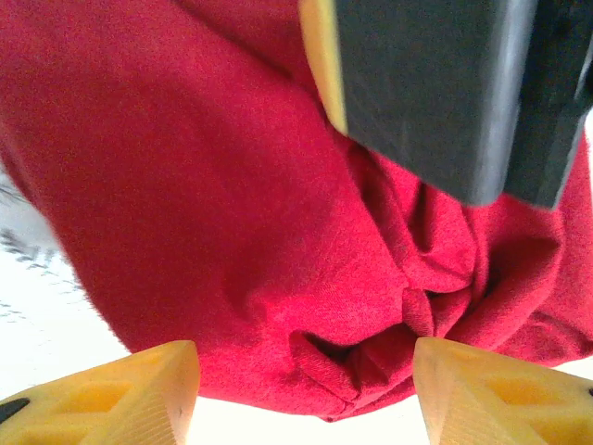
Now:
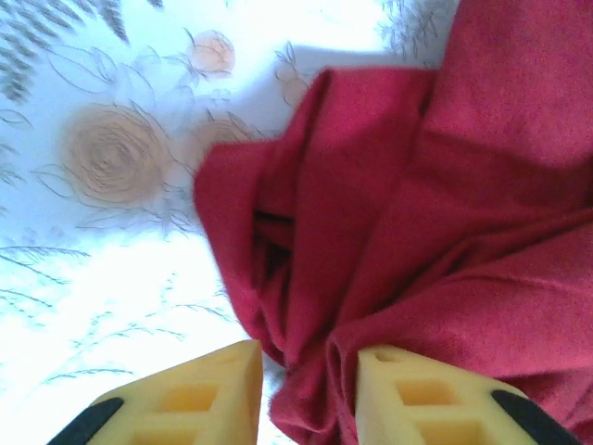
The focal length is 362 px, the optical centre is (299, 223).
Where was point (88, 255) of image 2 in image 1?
out of view
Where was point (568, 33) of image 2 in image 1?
out of view
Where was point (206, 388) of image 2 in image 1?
on the gripper
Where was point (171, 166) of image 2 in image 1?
out of view
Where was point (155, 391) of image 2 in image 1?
on the gripper
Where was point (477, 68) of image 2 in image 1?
out of view
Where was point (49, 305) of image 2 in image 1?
out of view
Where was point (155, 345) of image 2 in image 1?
out of view
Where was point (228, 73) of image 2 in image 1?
out of view
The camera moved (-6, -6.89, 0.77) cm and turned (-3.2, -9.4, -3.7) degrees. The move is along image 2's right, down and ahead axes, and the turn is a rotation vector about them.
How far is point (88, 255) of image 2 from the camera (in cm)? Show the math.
Match in image 1: out of view, so can't triangulate
Estimated depth ~ 14.1 cm
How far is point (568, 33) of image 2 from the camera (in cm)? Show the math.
Match in image 1: out of view, so can't triangulate
Estimated depth ~ 12.6 cm
